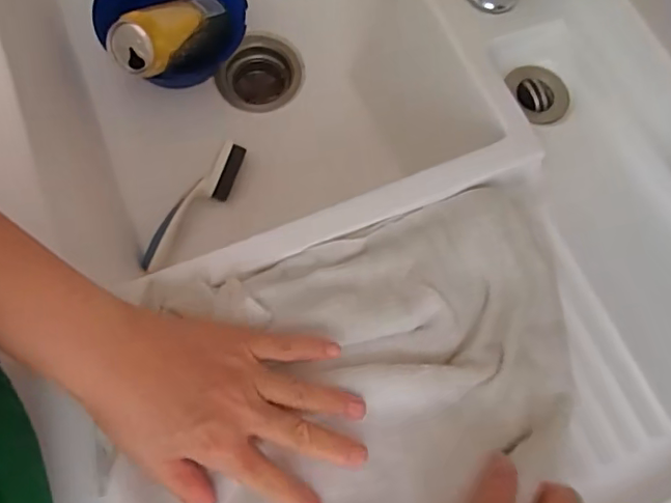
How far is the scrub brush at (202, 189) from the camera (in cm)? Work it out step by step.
Edges: (245, 149), (143, 271)
Real span across the line of sight ≈ 17.6 cm
Span in the image = √((245 - 143)² + (271 - 149)²) = 159 px
Focal length ≈ 580 px
Distance from the camera = focal length × real span / span in the image = 580 × 17.6 / 159 = 64.2 cm
